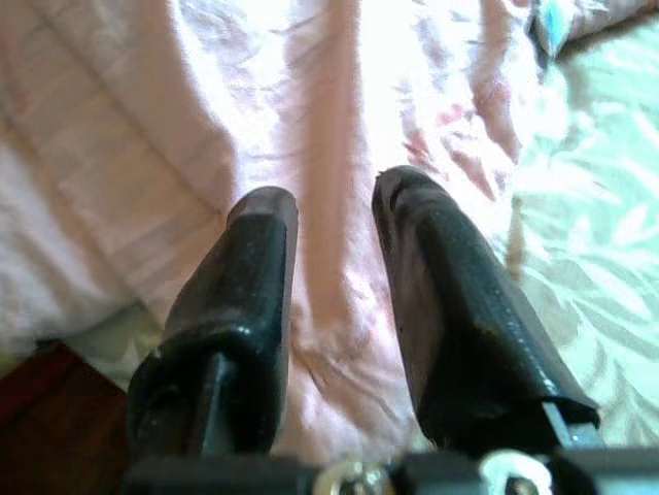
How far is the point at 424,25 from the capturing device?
231 millimetres

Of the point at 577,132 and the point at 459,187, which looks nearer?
the point at 459,187

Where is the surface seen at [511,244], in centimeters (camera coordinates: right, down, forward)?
(10.8, 0.1, 23.6)

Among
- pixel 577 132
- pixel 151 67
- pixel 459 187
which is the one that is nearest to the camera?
pixel 151 67

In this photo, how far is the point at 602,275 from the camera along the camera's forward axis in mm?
231

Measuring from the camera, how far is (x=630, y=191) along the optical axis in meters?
0.256

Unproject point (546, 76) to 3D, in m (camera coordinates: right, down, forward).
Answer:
(0.163, -0.124, 0.298)

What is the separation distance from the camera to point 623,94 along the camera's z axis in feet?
0.962

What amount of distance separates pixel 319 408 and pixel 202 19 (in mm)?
191

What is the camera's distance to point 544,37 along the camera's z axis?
0.264 metres

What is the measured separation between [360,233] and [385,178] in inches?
3.62

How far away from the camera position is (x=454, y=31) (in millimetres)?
240

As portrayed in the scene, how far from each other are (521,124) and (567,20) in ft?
0.311

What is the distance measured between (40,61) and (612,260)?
0.329 metres

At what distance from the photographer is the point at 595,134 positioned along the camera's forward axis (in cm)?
27.8

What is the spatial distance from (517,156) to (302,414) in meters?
0.194

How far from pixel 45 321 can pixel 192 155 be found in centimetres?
11.9

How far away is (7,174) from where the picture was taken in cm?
21.5

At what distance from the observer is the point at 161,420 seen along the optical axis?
6.8 cm

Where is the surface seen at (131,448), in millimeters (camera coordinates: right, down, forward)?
(-31, 32, 64)

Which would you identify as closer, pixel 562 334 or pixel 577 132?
pixel 562 334

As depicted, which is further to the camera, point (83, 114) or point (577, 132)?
point (577, 132)

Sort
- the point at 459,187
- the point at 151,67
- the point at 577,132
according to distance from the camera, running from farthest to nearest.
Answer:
the point at 577,132 → the point at 459,187 → the point at 151,67
